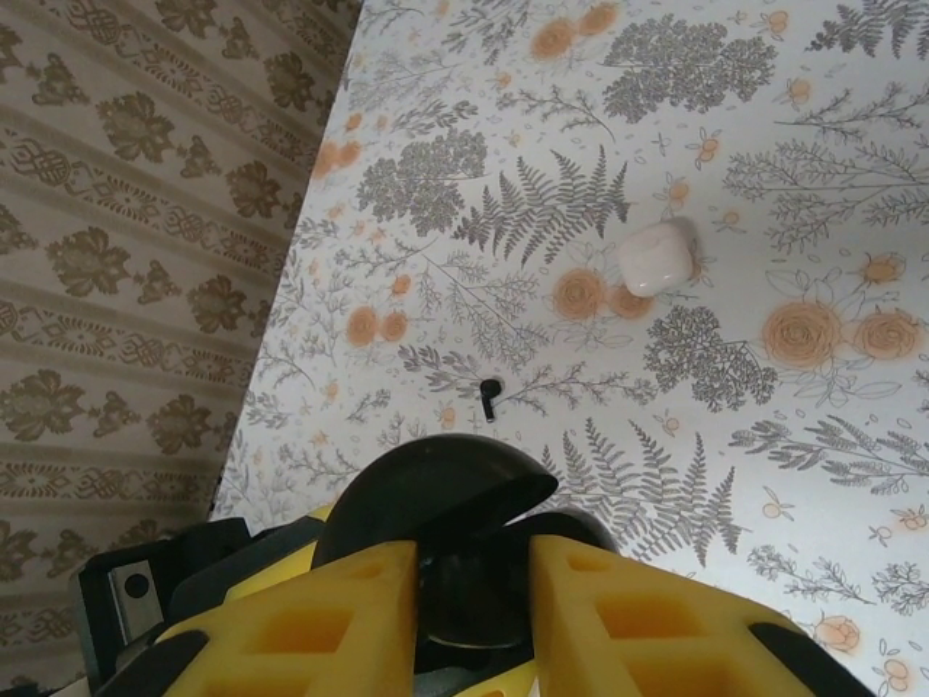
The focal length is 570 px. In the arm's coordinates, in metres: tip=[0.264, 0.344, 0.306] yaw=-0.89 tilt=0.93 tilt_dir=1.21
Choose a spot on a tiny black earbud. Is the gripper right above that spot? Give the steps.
Tiny black earbud: at (491, 388)
Going straight down, the gripper lands at: (475, 564)
Gap right in the image ~ -0.168 m (as if seen from straight overhead; perspective puts the point's pixel right of the landing spot)
Gap up in the image ~ 0.114 m
Image right, in the arm's axes = (cos(yaw), sin(yaw)) = (cos(-0.89), sin(-0.89)) = (0.629, -0.777)
Image up, in the arm's axes = (-sin(yaw), cos(yaw)) = (0.777, 0.629)
Move = gap right * image right + gap up * image up = -0.168 * (0.629, -0.777) + 0.114 * (0.777, 0.629) = (-0.017, 0.202) m
Target = tip + move = (0.264, 0.344) + (-0.017, 0.202) = (0.247, 0.546) m
Distance to move = sqrt((-0.017)**2 + 0.202**2) = 0.203 m
Lined up (within 0.02 m)? 0.203 >= 0.02, so no
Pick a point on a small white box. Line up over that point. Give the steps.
Small white box: at (656, 262)
Going straight down, the gripper lands at: (475, 564)
Gap right in the image ~ -0.029 m (as if seen from straight overhead; perspective puts the point's pixel right of the landing spot)
Gap up in the image ~ 0.175 m
Image right, in the arm's axes = (cos(yaw), sin(yaw)) = (cos(-0.89), sin(-0.89)) = (0.629, -0.777)
Image up, in the arm's axes = (-sin(yaw), cos(yaw)) = (0.777, 0.629)
Move = gap right * image right + gap up * image up = -0.029 * (0.629, -0.777) + 0.175 * (0.777, 0.629) = (0.118, 0.133) m
Target = tip + move = (0.264, 0.344) + (0.118, 0.133) = (0.382, 0.477) m
Distance to move = sqrt(0.118**2 + 0.133**2) = 0.178 m
Lined up before the move (within 0.02 m)? 0.178 >= 0.02, so no
